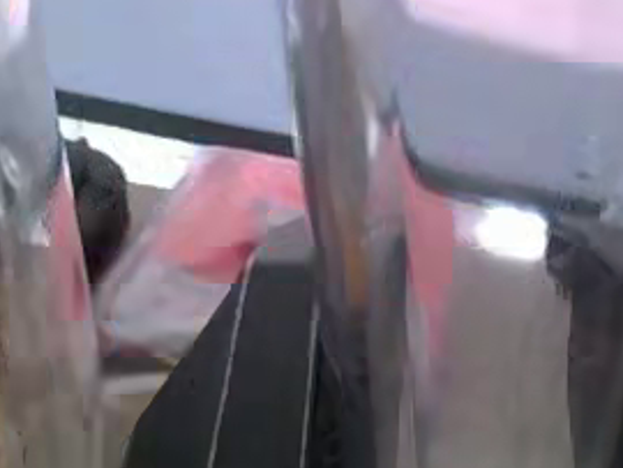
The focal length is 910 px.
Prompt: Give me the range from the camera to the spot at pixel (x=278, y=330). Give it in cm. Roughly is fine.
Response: 7cm.

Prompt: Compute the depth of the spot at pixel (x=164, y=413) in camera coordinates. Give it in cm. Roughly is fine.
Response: 7cm.

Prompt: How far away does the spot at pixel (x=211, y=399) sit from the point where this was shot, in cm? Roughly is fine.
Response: 7cm.

